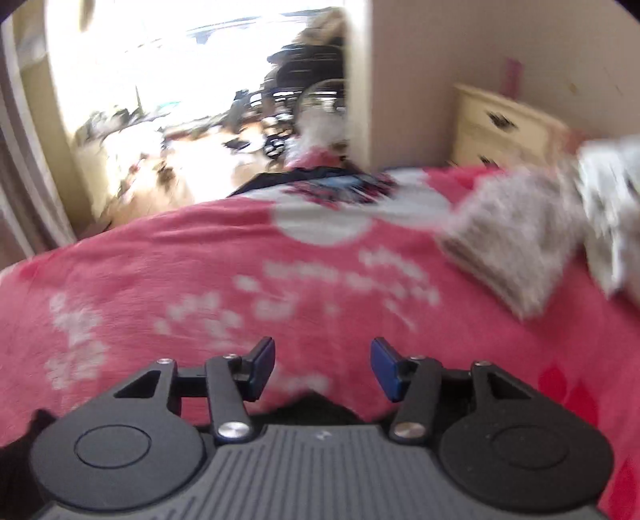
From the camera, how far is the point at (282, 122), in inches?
Approx. 62.4 in.
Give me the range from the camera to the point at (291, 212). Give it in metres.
Approx. 0.309 m.
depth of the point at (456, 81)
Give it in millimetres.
Approx. 1012 mm.
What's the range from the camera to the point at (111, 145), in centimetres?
Approx. 151.1 cm.
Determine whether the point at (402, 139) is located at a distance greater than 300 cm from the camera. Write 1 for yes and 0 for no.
0
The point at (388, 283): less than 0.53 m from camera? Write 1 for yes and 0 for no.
1
